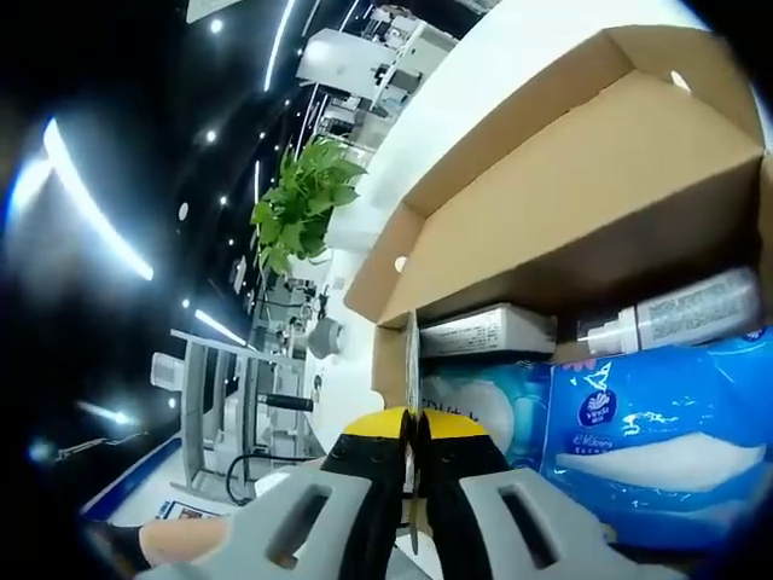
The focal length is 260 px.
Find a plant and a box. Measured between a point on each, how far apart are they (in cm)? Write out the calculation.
Plant: pixel (291, 216), depth ≈ 51.8 cm
Box: pixel (500, 326), depth ≈ 13.6 cm
Difference in the image plane ≈ 37.1 cm
Depth difference = 51.8 - 13.6 = 38.2 cm
Straight-line distance = √(difference in the image plane² + depth difference²) = √(37.1² + 38.2²) = 53.3 cm
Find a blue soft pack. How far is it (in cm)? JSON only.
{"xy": [500, 395], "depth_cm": 13.2}
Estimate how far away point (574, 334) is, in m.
0.147
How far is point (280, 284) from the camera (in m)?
6.006
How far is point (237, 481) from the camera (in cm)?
139.2
